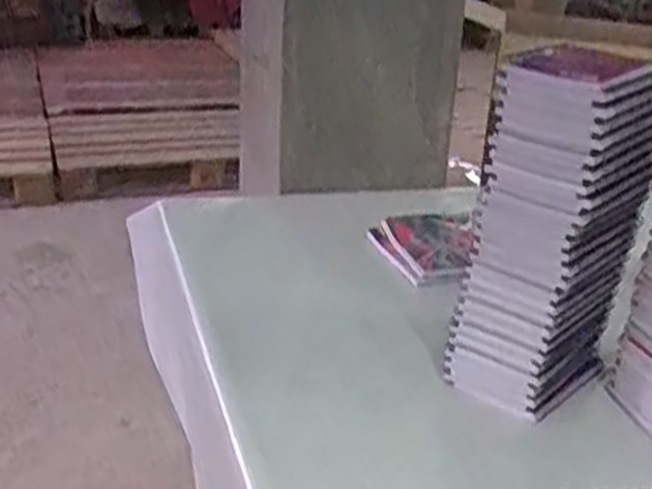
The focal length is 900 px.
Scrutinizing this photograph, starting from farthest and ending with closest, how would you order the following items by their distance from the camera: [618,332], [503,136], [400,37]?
1. [400,37]
2. [618,332]
3. [503,136]

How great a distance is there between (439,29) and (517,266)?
61.4cm

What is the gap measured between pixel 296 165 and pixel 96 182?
140.9cm

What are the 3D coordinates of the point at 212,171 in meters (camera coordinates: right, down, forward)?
(-0.339, -0.220, 2.724)

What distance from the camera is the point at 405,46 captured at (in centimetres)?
123.7

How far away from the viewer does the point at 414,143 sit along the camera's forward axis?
1262 mm

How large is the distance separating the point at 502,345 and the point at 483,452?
0.094m

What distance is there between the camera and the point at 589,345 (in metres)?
0.769

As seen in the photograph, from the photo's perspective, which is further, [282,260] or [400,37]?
[400,37]

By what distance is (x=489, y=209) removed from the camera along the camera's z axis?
2.299 ft

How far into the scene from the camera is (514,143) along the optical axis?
0.676 meters

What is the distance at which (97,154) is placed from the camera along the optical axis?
2383mm

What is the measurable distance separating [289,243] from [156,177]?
1.640 metres

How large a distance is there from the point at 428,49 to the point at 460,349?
1.995 ft

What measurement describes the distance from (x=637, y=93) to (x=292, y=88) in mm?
649

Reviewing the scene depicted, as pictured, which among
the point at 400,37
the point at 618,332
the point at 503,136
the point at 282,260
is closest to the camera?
the point at 503,136

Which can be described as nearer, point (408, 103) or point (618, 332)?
point (618, 332)

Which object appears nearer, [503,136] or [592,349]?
[503,136]

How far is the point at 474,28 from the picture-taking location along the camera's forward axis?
125.4 cm

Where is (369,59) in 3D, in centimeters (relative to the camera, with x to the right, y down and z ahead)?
(6.0, -25.4, 123.4)

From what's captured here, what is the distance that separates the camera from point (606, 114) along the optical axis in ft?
2.095

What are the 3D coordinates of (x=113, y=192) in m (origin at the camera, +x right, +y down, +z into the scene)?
(-0.610, -0.148, 2.608)

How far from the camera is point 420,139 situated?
126.7cm
